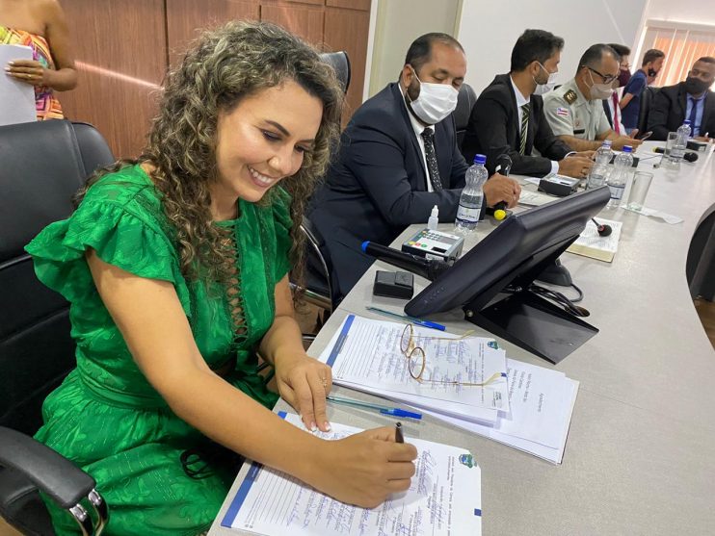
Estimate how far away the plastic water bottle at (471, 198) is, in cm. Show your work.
Opposite edges: (481, 154), (466, 232)
True span across the view ≈ 26.6 cm
Span in the image = √((481 - 466)² + (232 - 154)²) = 79 px
Focal length ≈ 530 px
Distance = focal length × true span / span in the image = 530 × 26.6 / 79 = 178.5 cm
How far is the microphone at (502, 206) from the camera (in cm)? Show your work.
Opposite edges: (504, 155), (498, 221)
True span across the view ≈ 25.8 cm
Span in the image = √((504 - 498)² + (221 - 155)²) = 66 px
Distance = focal length × true span / span in the image = 530 × 25.8 / 66 = 207.2 cm
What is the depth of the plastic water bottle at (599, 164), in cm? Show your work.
Opposite edges: (607, 140), (593, 188)
True span across the view ≈ 23.6 cm
Span in the image = √((607 - 593)² + (188 - 140)²) = 50 px
Distance = focal length × true span / span in the image = 530 × 23.6 / 50 = 250.2 cm
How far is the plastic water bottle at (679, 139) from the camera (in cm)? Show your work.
Opposite edges: (688, 119), (673, 162)
True span across the view ≈ 30.6 cm
Span in the image = √((688 - 673)² + (162 - 119)²) = 46 px
Distance = focal length × true span / span in the image = 530 × 30.6 / 46 = 352.6 cm
